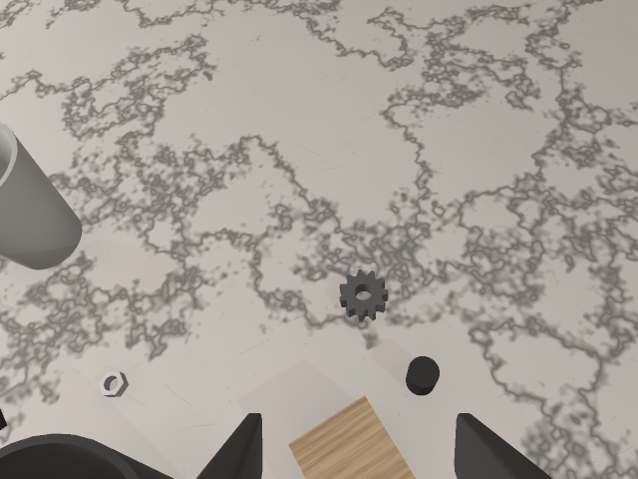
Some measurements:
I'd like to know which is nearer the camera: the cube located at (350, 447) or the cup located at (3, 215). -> the cube
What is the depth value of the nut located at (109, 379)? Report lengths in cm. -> 28.0 centimeters
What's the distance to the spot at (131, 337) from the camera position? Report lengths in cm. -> 29.5 centimeters
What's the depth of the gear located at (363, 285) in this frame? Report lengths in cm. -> 28.5 centimeters
